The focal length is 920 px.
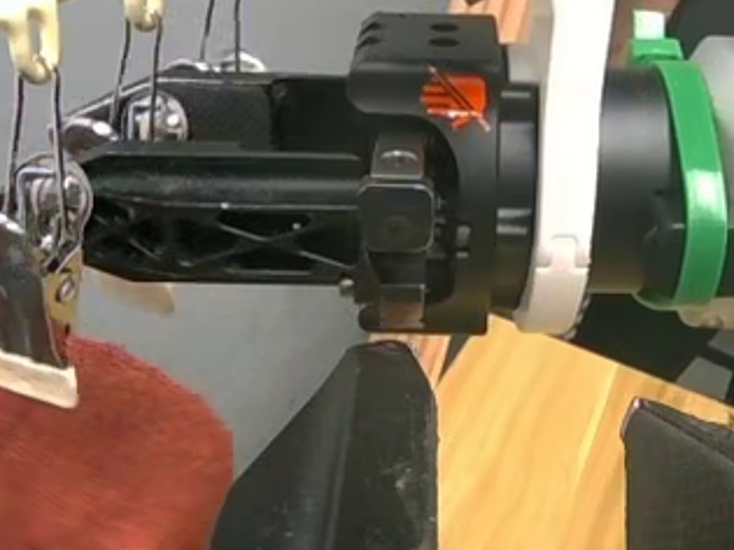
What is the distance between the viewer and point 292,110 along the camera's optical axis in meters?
0.184

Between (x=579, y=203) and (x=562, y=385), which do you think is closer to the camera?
(x=579, y=203)

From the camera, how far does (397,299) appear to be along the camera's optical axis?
6.50 inches

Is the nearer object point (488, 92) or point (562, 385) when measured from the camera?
point (488, 92)

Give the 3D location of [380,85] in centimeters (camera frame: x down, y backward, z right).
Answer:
(-3.3, -16.4, 0.3)

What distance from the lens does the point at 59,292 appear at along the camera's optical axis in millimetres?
159

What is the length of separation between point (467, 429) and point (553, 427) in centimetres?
4.7

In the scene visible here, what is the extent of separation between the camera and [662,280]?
0.165m

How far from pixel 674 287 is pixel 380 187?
0.190ft

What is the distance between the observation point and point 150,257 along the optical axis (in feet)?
0.564

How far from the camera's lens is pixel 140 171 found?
0.166m

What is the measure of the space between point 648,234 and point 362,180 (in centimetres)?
5.3

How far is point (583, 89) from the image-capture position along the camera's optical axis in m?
0.159

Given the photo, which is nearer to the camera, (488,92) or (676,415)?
(676,415)

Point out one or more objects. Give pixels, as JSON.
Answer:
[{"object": "clip", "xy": [8, 276]}]

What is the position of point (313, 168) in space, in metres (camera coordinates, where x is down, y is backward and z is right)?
(-0.018, -0.162, -0.009)

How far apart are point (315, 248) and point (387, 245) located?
0.051 ft

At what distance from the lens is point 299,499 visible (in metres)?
0.069
